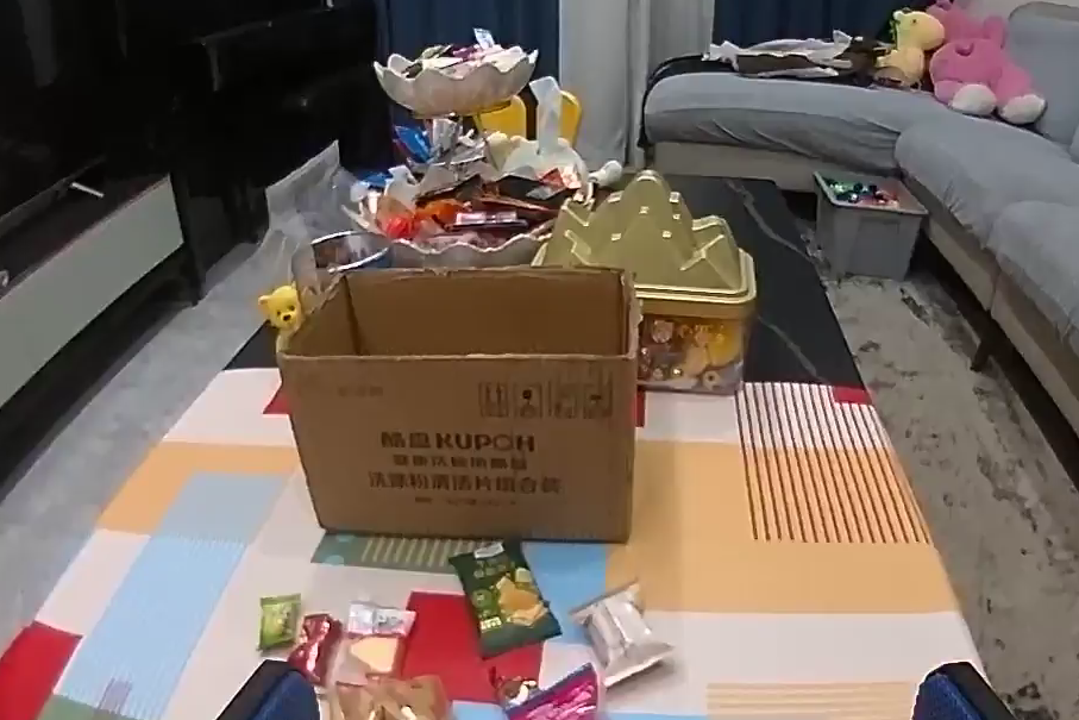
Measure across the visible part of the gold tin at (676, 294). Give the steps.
True size: about 20.0 cm
Opposite edges: (596, 204), (742, 369)
Apparent size = sqrt((742 - 596)^2 + (369 - 204)^2) = 220 px
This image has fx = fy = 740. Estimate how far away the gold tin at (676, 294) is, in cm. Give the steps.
Distance from the camera = focal length * true size / apparent size = 740 * 20.0 / 220 = 67.3 cm
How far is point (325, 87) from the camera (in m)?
2.05
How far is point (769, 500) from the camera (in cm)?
56.8
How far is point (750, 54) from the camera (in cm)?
204.7
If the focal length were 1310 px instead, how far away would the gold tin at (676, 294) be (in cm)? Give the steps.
Distance from the camera = focal length * true size / apparent size = 1310 * 20.0 / 220 = 119.1 cm
